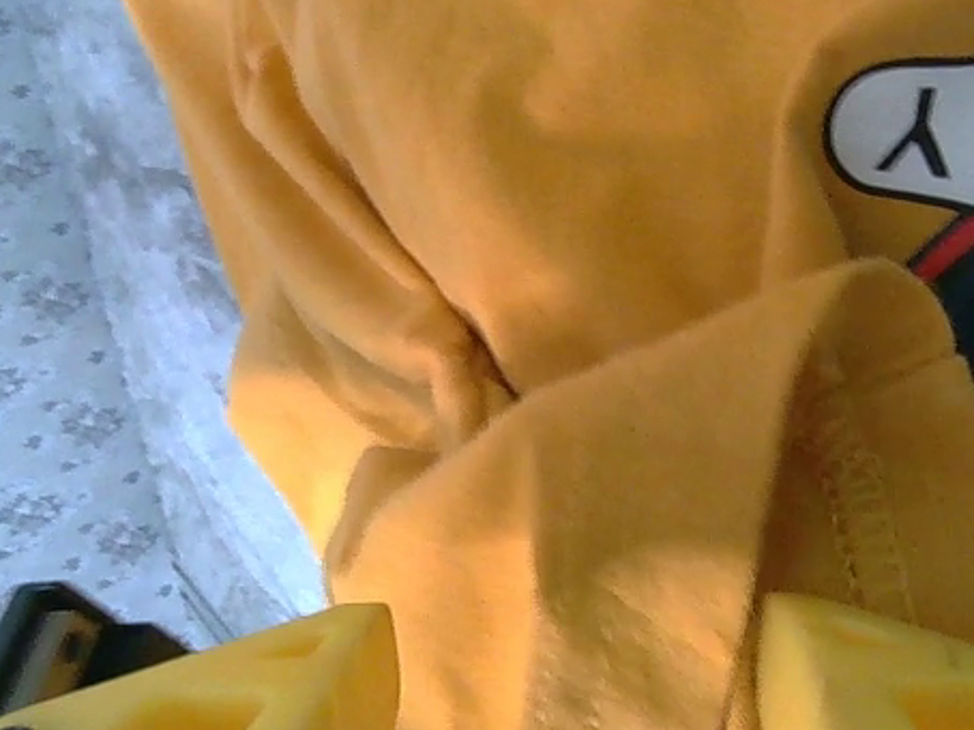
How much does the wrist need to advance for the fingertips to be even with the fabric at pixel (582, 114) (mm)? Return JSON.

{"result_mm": 62}

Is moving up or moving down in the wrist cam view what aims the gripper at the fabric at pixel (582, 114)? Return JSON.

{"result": "up"}

